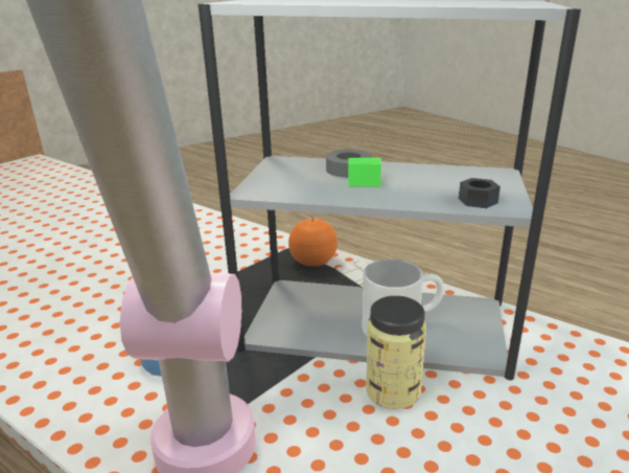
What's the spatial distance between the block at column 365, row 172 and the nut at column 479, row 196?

About 5.4 in.

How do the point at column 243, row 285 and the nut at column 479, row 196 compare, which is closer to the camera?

The nut at column 479, row 196.

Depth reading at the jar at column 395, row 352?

About 22.1 in.

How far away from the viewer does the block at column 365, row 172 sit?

About 25.1 in.

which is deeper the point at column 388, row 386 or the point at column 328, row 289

The point at column 328, row 289.

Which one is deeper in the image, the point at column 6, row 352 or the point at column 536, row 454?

The point at column 6, row 352.

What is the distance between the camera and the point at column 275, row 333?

About 28.5 in.

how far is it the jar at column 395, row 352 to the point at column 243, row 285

About 14.2 in.

